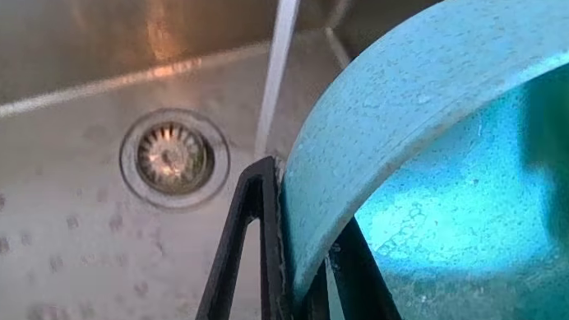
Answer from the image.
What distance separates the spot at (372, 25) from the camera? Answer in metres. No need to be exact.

Approximately 0.61 m.

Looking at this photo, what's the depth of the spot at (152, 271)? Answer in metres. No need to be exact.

Approximately 0.53 m.

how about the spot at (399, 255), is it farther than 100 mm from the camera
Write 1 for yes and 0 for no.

1

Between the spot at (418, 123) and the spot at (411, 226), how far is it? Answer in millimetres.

Approximately 83 mm.

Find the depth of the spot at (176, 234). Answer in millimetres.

Approximately 558 mm.

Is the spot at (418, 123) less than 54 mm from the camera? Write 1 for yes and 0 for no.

0

